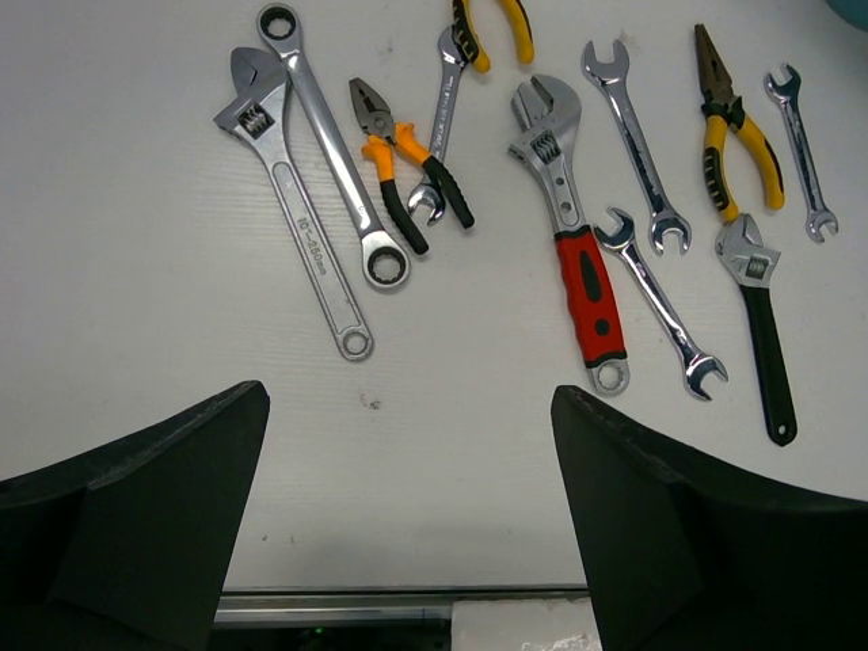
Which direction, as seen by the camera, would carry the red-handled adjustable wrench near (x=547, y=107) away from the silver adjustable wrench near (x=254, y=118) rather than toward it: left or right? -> Right
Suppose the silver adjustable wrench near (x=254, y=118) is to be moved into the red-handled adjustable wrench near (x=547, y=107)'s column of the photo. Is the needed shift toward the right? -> Yes
